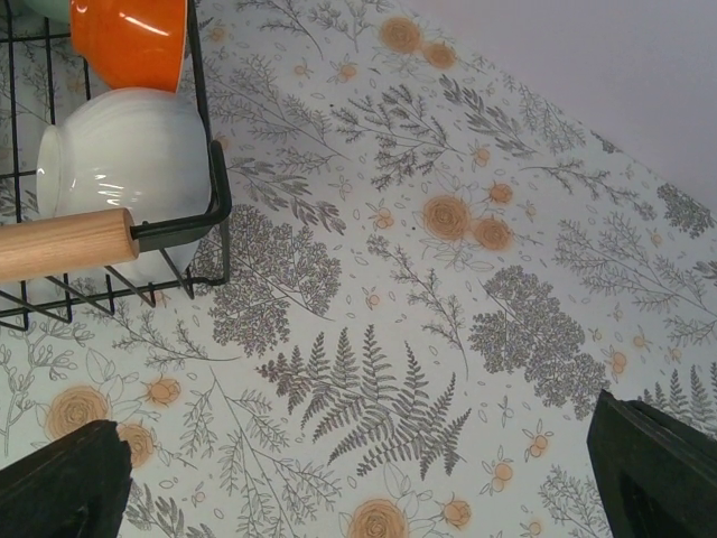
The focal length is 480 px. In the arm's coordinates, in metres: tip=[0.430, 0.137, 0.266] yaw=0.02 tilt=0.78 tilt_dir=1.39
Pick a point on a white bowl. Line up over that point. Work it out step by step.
White bowl: pixel (123, 156)
Going straight down, the gripper lands at: (295, 436)
Gap right in the picture ≈ -0.097 m
Gap up in the picture ≈ 0.136 m
Picture right, in the arm's axes = (cos(yaw), sin(yaw)) = (cos(0.02), sin(0.02)) = (1.000, 0.020)
Picture up, in the arm's axes = (-sin(yaw), cos(yaw)) = (-0.020, 1.000)
Move = gap right * picture right + gap up * picture up = -0.097 * (1.000, 0.020) + 0.136 * (-0.020, 1.000) = (-0.100, 0.134) m
New position = tip + move = (0.430, 0.137) + (-0.100, 0.134) = (0.330, 0.271) m
Distance to move = sqrt((-0.100)^2 + 0.134^2) = 0.167 m
Lined up before moving (within 0.02 m)? 0.167 >= 0.02, so no
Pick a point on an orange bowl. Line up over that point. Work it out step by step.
Orange bowl: pixel (130, 33)
Going straight down, the gripper lands at: (295, 436)
Gap right in the picture ≈ -0.111 m
Gap up in the picture ≈ 0.232 m
Picture right, in the arm's axes = (cos(yaw), sin(yaw)) = (cos(0.02), sin(0.02)) = (1.000, 0.020)
Picture up, in the arm's axes = (-sin(yaw), cos(yaw)) = (-0.020, 1.000)
Move = gap right * picture right + gap up * picture up = -0.111 * (1.000, 0.020) + 0.232 * (-0.020, 1.000) = (-0.116, 0.230) m
New position = tip + move = (0.430, 0.137) + (-0.116, 0.230) = (0.314, 0.367) m
Distance to move = sqrt((-0.116)^2 + 0.230^2) = 0.258 m
Lined up before moving (within 0.02 m)? 0.258 >= 0.02, so no
